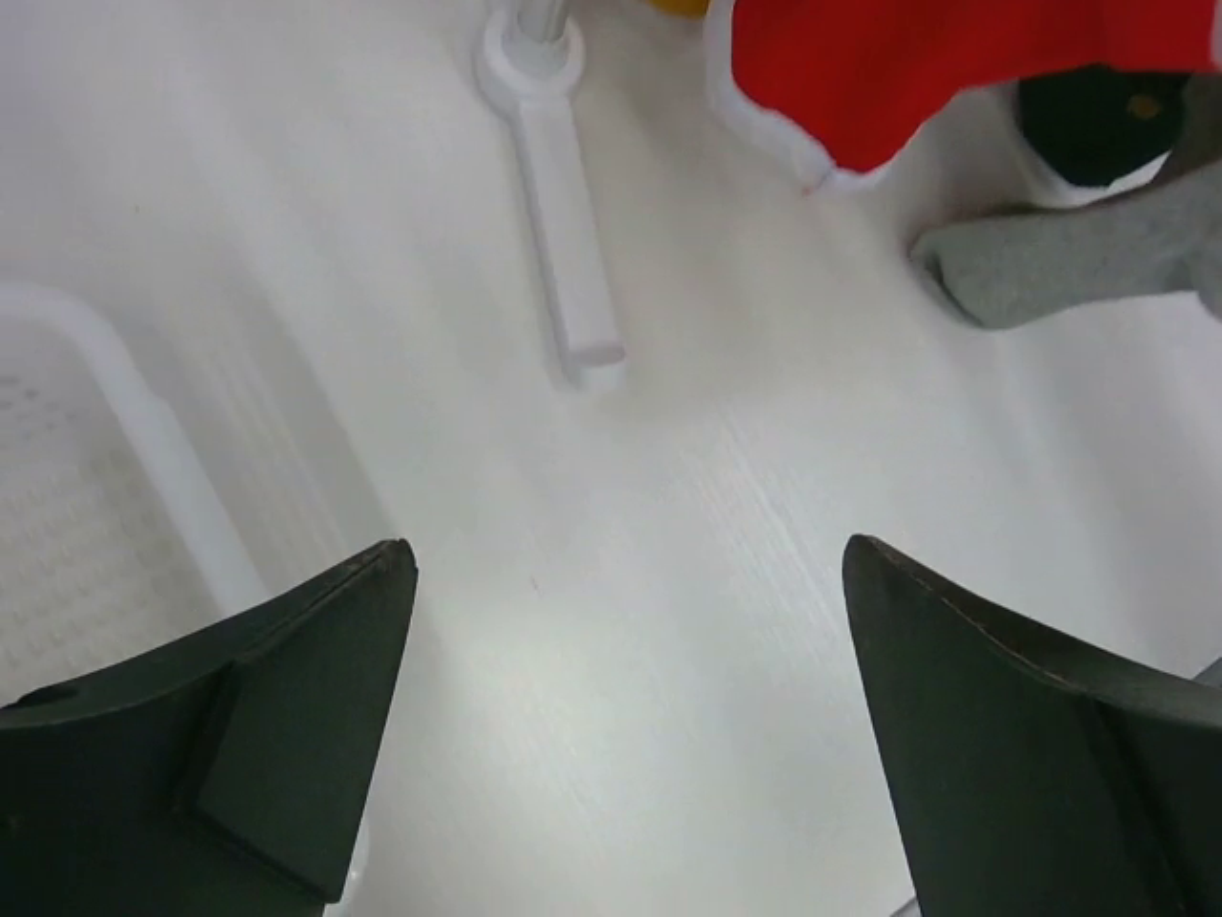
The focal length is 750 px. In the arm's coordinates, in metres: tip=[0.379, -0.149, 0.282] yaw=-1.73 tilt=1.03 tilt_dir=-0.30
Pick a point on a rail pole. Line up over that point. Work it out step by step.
Rail pole: pixel (564, 247)
Spot straight below the gripper: (517, 565)
Error right in the picture ≈ 0.019 m
Error up in the picture ≈ 0.169 m
Picture right, in the arm's axes = (cos(yaw), sin(yaw)) = (cos(-1.73), sin(-1.73)) = (-0.159, -0.987)
Picture up, in the arm's axes = (-sin(yaw), cos(yaw)) = (0.987, -0.159)
Move = error right × picture right + error up × picture up = 0.019 × (-0.159, -0.987) + 0.169 × (0.987, -0.159) = (0.164, -0.046) m
Goal = tip + move = (0.379, -0.149) + (0.164, -0.046) = (0.543, -0.195) m
Length of the move = √(0.164² + (-0.046)²) = 0.170 m
Lined up already (within 0.02 m)? 0.170 ≥ 0.02, so no
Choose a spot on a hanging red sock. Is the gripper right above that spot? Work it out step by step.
Hanging red sock: pixel (898, 67)
Spot straight below the gripper: (517, 565)
Error right in the picture ≈ 0.131 m
Error up in the picture ≈ 0.192 m
Picture right, in the arm's axes = (cos(yaw), sin(yaw)) = (cos(-1.73), sin(-1.73)) = (-0.159, -0.987)
Picture up, in the arm's axes = (-sin(yaw), cos(yaw)) = (0.987, -0.159)
Move = error right × picture right + error up × picture up = 0.131 × (-0.159, -0.987) + 0.192 × (0.987, -0.159) = (0.169, -0.160) m
Goal = tip + move = (0.379, -0.149) + (0.169, -0.160) = (0.548, -0.309) m
Length of the move = √(0.169² + (-0.160)²) = 0.233 m
Lined up (within 0.02 m)? 0.233 ≥ 0.02, so no
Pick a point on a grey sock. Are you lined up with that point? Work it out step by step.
Grey sock: pixel (1070, 258)
Spot straight below the gripper: (517, 565)
Error right in the picture ≈ 0.286 m
Error up in the picture ≈ 0.162 m
Picture right, in the arm's axes = (cos(yaw), sin(yaw)) = (cos(-1.73), sin(-1.73)) = (-0.159, -0.987)
Picture up, in the arm's axes = (-sin(yaw), cos(yaw)) = (0.987, -0.159)
Move = error right × picture right + error up × picture up = 0.286 × (-0.159, -0.987) + 0.162 × (0.987, -0.159) = (0.114, -0.308) m
Goal = tip + move = (0.379, -0.149) + (0.114, -0.308) = (0.493, -0.457) m
Length of the move = √(0.114² + (-0.308)²) = 0.328 m
Lined up (within 0.02 m)? 0.328 ≥ 0.02, so no
